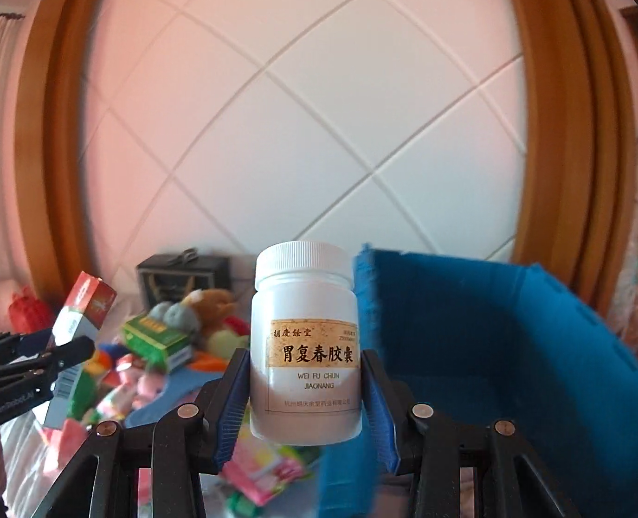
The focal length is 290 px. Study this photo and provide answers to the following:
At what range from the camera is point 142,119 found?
0.71m

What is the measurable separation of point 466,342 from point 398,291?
0.21 meters

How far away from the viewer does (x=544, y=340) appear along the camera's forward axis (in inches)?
15.62

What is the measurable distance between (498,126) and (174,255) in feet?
3.41

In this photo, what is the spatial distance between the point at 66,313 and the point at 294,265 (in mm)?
175

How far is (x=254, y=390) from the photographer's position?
96mm

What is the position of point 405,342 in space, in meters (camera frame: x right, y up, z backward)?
(0.188, -0.175, -0.577)

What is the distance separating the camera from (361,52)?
2.007 feet

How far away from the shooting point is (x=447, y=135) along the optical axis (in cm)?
66.2

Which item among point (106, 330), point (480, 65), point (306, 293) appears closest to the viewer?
point (306, 293)

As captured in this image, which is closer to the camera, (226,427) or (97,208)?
(226,427)

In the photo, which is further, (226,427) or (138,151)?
(138,151)

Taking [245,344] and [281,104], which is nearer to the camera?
[245,344]

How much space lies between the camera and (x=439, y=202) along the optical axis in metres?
0.73

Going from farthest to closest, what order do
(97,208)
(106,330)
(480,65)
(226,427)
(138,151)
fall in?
(97,208), (138,151), (106,330), (480,65), (226,427)

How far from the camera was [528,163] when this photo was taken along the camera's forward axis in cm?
57.6

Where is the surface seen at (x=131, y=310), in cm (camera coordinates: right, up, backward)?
(-63.3, -16.2, -80.8)

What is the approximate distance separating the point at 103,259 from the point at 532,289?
135.0cm

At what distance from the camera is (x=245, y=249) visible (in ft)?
2.70

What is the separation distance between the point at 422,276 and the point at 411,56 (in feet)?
1.92

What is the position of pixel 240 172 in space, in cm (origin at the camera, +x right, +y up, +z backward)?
(-21.6, 24.3, -75.2)

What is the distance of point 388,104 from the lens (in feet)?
2.15

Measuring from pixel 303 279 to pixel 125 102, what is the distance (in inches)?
40.16
